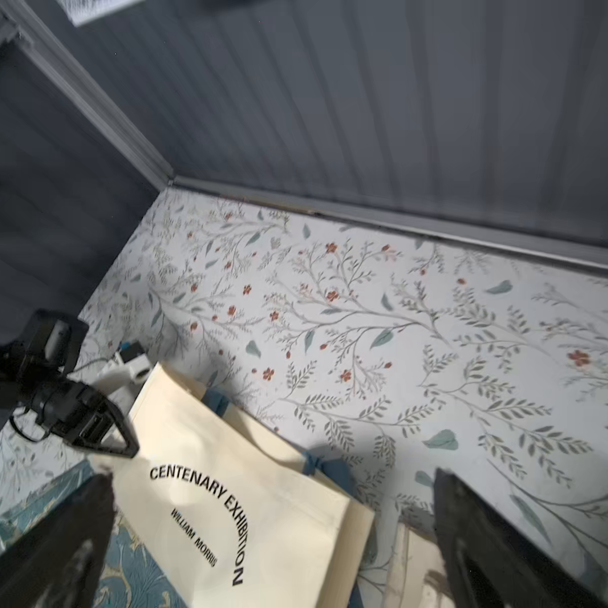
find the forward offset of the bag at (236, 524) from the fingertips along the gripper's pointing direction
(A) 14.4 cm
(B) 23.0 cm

A

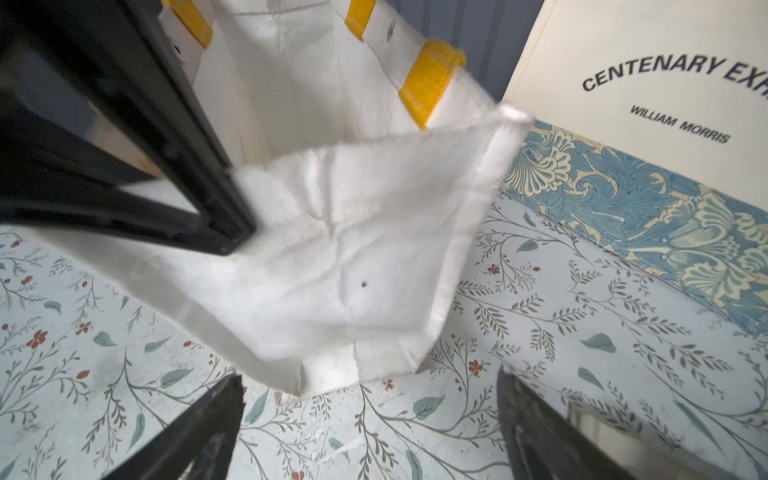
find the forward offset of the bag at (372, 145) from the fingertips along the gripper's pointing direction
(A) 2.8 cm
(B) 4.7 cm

A

